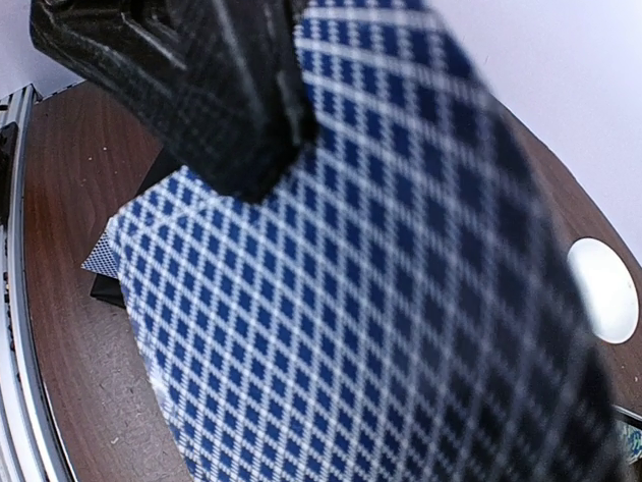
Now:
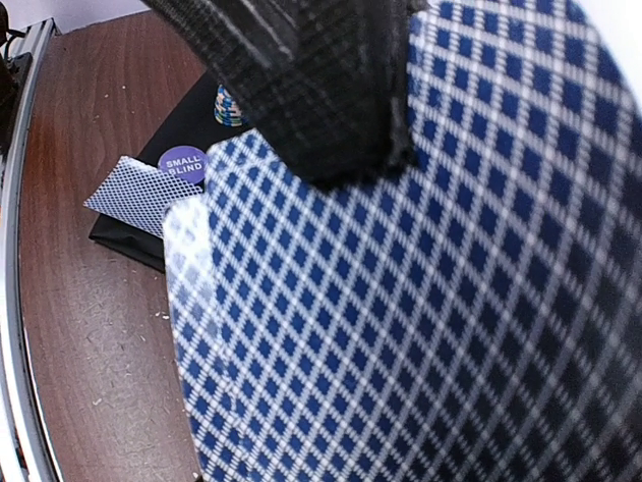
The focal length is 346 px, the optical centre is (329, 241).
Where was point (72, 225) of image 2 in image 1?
[74, 285]
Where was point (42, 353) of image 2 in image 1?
[61, 402]
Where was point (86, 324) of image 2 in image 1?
[98, 373]
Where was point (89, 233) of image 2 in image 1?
[90, 292]
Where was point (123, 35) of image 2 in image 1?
[99, 95]
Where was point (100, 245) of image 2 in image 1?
[101, 301]
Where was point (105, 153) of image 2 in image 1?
[95, 215]
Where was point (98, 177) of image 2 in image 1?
[91, 239]
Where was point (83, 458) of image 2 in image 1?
out of view
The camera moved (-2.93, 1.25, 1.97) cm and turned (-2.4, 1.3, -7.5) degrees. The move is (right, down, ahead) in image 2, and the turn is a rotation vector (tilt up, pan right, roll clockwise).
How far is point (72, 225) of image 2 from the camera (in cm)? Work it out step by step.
Same point in image 1: (74, 285)
Lens distortion: too large to triangulate
Depth ≈ 23.9 cm
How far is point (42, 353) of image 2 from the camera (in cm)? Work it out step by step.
Same point in image 1: (61, 402)
Lens distortion: too large to triangulate
Depth ≈ 19.0 cm
